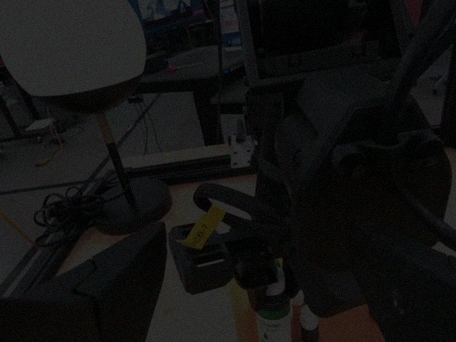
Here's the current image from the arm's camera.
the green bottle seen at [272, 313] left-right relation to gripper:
right
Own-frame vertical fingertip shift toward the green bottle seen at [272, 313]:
down
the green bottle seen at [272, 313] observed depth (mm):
269
